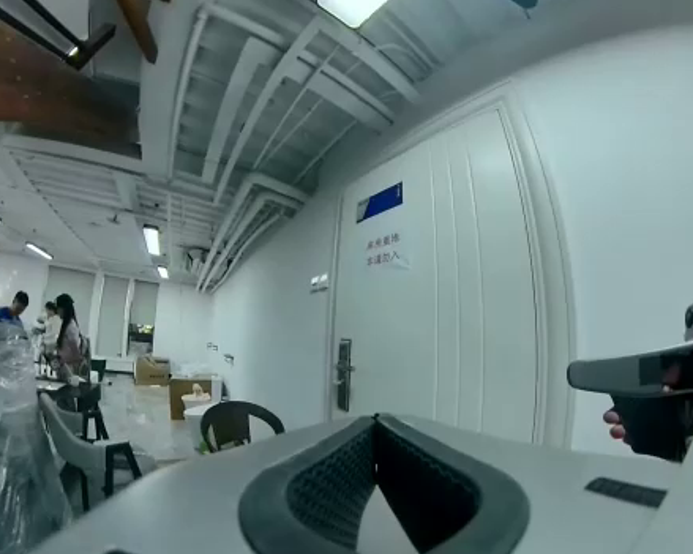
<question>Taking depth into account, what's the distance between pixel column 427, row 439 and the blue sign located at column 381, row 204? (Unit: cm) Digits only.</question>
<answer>111.6</answer>
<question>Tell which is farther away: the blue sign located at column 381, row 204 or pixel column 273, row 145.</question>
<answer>pixel column 273, row 145</answer>
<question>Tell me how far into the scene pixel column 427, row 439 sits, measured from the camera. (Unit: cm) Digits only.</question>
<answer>7.4</answer>
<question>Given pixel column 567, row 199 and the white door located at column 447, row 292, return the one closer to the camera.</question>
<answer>pixel column 567, row 199</answer>
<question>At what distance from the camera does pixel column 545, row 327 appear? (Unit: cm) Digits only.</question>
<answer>50.2</answer>
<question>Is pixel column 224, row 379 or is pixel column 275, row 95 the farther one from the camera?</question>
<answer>pixel column 224, row 379</answer>
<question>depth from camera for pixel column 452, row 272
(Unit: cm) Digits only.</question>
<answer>76.9</answer>
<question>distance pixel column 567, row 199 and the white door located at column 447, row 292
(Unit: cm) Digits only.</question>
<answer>47.4</answer>
